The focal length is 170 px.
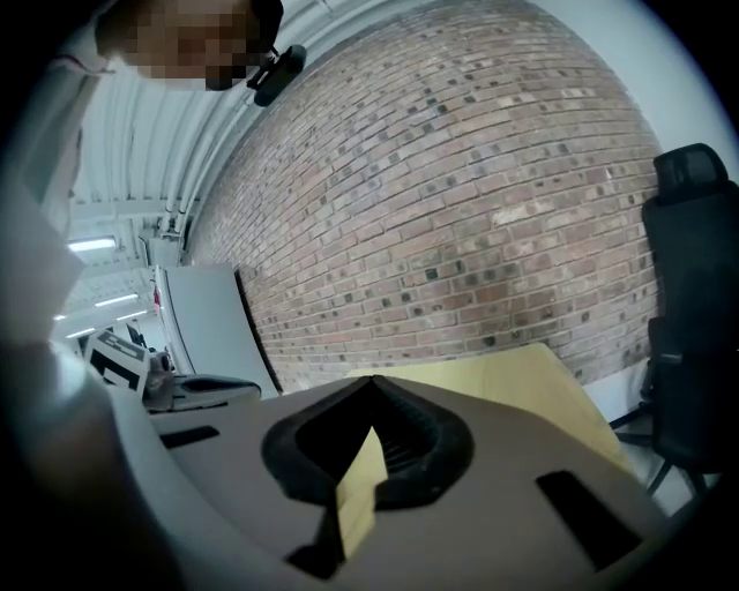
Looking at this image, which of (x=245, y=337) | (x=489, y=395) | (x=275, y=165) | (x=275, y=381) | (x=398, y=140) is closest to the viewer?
(x=489, y=395)

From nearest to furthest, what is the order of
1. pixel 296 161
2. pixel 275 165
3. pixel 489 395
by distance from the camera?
pixel 489 395 → pixel 296 161 → pixel 275 165

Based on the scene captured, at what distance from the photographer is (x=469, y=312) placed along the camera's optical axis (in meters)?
0.58

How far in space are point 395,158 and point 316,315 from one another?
2.696ft

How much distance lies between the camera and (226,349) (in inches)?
38.21

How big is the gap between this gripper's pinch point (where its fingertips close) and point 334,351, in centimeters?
87.2

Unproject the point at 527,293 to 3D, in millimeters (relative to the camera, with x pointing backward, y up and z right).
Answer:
(-483, -17, 526)

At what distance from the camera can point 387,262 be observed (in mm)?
679

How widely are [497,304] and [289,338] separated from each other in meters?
1.16

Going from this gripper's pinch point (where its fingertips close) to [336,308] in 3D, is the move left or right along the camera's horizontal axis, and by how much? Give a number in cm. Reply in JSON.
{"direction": "left", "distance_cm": 17.6}

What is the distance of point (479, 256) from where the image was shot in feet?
1.75

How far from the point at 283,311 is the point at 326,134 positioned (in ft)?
3.35

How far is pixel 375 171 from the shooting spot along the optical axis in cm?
61.8

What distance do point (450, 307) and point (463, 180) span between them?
1.495ft

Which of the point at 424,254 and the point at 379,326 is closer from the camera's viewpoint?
the point at 424,254

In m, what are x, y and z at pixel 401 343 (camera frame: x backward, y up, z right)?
(-0.724, -0.235, 0.118)

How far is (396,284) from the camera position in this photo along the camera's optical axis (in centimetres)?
68.1

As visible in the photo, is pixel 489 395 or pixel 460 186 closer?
pixel 489 395

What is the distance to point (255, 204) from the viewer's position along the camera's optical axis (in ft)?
3.14

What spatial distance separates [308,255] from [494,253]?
31.88 inches

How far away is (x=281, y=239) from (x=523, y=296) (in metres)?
1.17

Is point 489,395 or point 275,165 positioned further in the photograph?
point 275,165

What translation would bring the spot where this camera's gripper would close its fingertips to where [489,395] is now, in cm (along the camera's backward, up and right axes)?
(-17.2, -16.1, 23.8)

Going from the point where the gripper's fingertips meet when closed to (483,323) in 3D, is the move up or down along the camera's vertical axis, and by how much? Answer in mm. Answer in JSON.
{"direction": "down", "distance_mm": 74}

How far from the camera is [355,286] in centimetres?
76.4

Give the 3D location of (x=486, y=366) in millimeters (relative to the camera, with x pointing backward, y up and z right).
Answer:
(-369, -195, 282)

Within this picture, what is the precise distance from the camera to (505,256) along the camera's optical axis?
497mm
